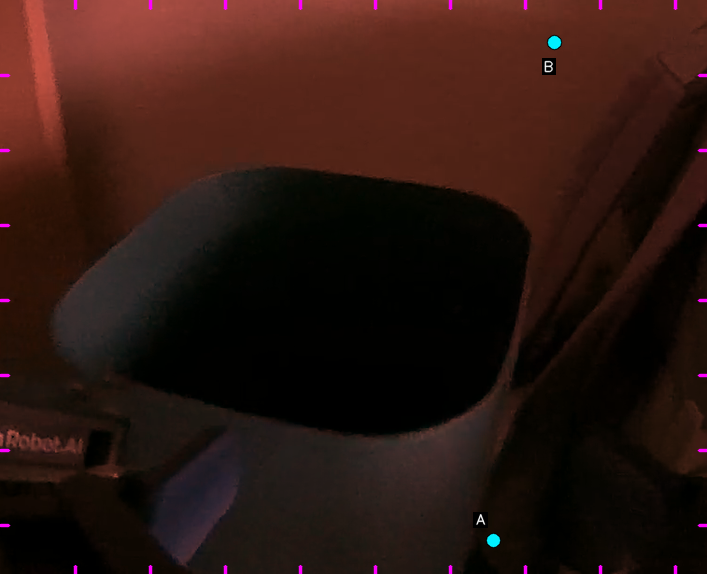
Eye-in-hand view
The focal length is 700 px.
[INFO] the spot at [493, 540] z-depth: 48.7 centimeters
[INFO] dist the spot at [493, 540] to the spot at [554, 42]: 41.5 centimeters
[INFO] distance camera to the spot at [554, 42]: 55.3 centimeters
